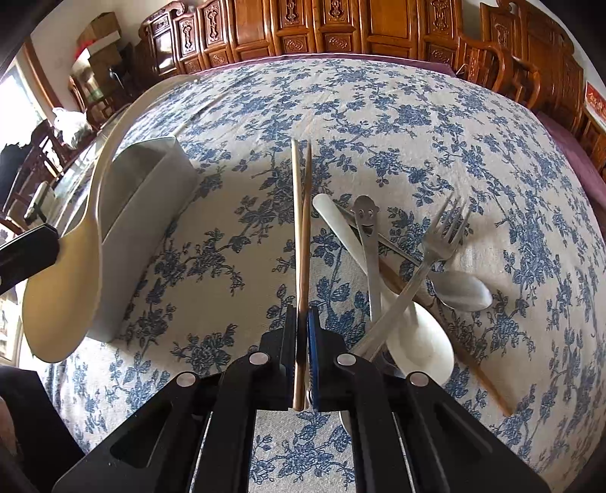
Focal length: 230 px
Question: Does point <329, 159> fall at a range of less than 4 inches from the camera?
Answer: no

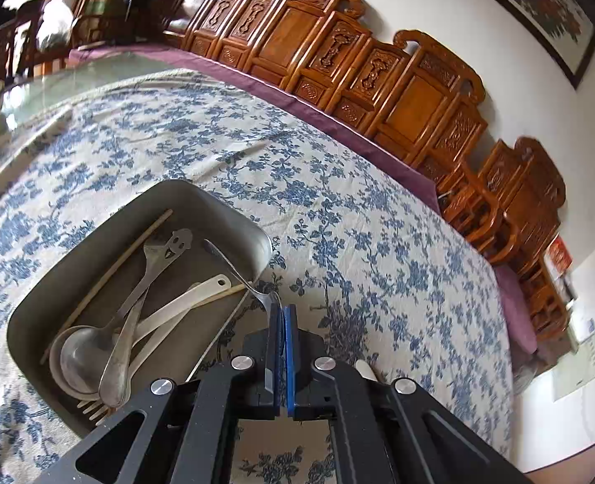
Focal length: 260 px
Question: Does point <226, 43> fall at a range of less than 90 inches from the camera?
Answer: yes

